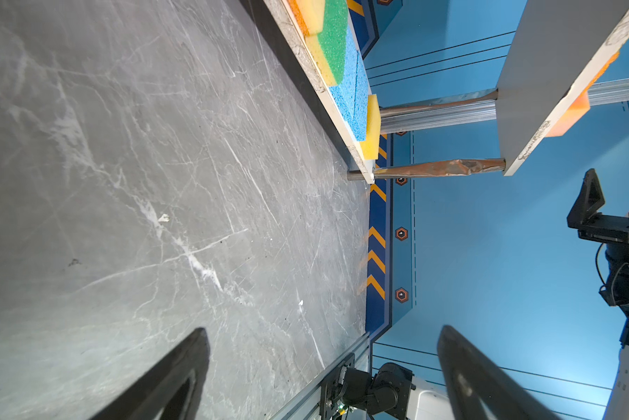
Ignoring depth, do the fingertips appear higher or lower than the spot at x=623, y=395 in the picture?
higher
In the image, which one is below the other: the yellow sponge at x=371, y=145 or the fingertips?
the fingertips
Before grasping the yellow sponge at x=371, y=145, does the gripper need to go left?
no
